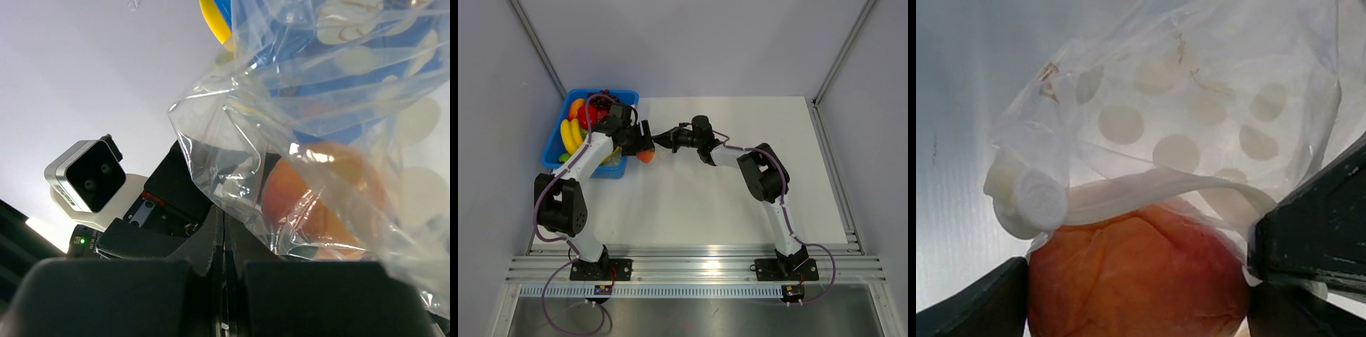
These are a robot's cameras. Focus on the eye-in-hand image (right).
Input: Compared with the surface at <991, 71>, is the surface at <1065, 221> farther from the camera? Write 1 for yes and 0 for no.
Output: 0
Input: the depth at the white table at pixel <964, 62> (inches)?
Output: 9.1
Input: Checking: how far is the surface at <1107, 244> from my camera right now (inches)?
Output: 5.0
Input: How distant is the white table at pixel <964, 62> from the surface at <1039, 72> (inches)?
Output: 1.4
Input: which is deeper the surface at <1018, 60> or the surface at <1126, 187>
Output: surface at <1018, 60>
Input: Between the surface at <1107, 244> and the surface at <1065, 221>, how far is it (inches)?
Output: 0.5
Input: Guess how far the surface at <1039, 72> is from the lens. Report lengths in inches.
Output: 9.5
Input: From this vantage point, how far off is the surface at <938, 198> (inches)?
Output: 9.5
